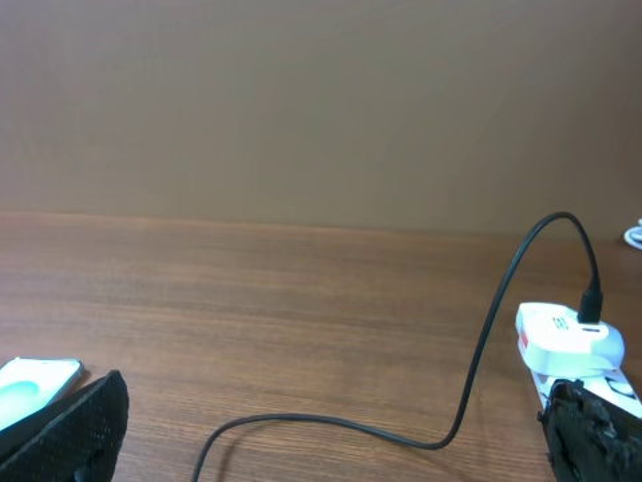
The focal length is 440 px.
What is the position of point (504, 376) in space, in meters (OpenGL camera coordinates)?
(0.155, -0.114, -0.359)

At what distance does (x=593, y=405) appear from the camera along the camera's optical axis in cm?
7.7

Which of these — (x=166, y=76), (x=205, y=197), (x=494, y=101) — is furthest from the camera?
(x=205, y=197)

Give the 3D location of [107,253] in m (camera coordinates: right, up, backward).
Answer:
(-0.282, -0.017, -0.584)

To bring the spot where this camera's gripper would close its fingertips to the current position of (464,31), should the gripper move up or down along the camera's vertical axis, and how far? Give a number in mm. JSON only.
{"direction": "up", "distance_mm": 286}

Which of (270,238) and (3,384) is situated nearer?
(3,384)

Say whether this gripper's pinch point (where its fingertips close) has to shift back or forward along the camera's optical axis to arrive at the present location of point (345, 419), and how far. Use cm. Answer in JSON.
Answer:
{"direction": "forward", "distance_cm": 22.7}

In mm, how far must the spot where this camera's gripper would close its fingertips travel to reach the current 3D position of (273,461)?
231

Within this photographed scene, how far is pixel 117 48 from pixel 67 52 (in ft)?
0.247

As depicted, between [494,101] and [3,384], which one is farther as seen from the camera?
[494,101]

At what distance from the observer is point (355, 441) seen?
306 millimetres

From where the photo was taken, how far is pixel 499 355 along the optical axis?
38.4 cm

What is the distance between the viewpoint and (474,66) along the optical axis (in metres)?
0.526

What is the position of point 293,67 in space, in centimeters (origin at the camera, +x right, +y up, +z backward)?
(-3.5, 22.4, -56.2)

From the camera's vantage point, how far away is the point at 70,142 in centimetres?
66.2

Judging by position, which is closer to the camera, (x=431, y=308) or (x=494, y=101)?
(x=431, y=308)

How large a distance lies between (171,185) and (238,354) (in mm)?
363

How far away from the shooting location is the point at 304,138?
601mm

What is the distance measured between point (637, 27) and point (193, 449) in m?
0.623

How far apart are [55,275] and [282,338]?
0.314 m

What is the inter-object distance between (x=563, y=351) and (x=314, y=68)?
0.433m

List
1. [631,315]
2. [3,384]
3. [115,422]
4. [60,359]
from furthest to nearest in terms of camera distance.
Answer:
1. [631,315]
2. [60,359]
3. [3,384]
4. [115,422]

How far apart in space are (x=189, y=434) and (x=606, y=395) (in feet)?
0.991

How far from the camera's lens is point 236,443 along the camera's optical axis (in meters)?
0.307

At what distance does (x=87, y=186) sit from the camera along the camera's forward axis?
69.1cm

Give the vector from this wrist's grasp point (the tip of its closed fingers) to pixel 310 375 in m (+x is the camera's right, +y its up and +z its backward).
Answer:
(-0.011, -0.078, -0.271)

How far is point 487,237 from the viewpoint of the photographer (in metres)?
0.605
